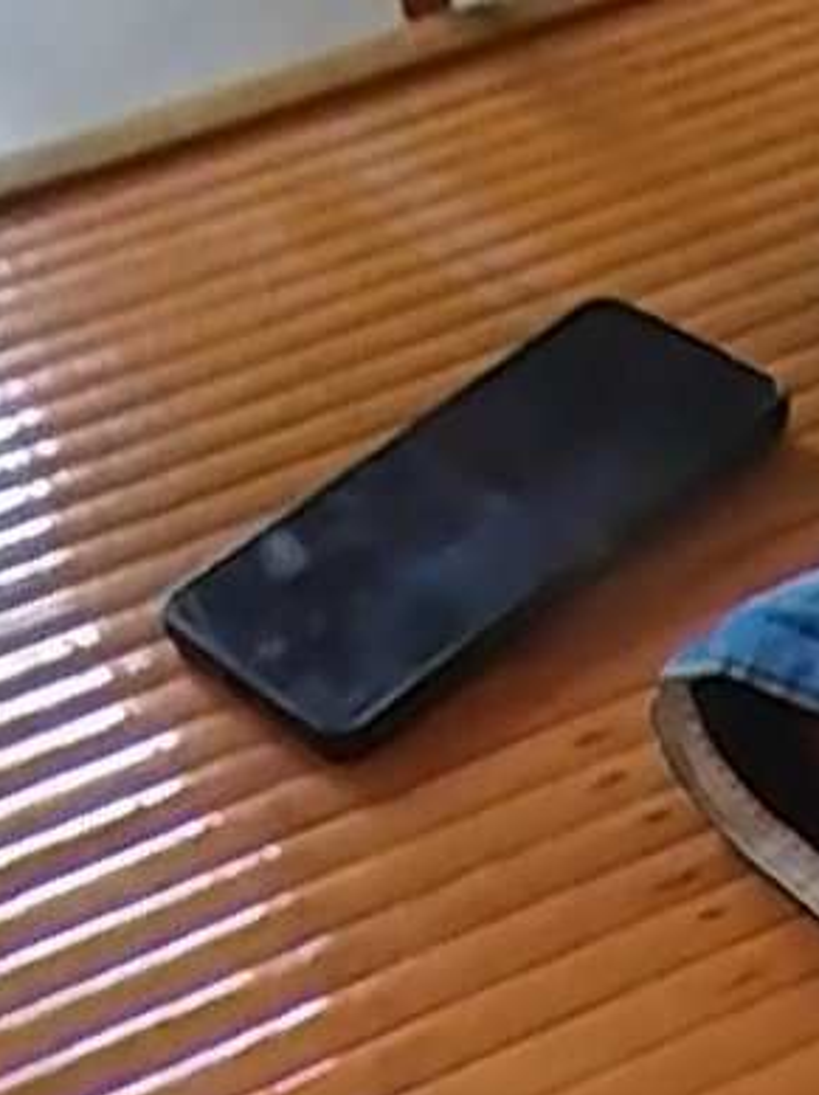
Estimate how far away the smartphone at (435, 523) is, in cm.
56.7
